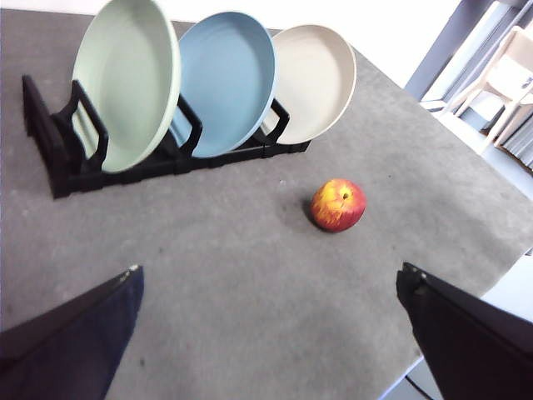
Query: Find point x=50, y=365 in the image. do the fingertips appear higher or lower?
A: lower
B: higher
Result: B
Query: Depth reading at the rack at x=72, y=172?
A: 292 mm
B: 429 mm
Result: B
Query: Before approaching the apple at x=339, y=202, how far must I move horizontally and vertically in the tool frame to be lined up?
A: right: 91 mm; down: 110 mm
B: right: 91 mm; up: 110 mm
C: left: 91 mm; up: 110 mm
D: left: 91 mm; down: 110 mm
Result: A
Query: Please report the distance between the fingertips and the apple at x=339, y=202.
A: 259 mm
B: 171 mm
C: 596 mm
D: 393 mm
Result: D
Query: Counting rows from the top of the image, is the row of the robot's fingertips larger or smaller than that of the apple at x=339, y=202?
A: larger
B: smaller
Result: A
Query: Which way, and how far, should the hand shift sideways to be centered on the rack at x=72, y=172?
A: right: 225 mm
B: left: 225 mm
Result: B
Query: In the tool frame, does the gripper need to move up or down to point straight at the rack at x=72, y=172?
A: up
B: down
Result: B
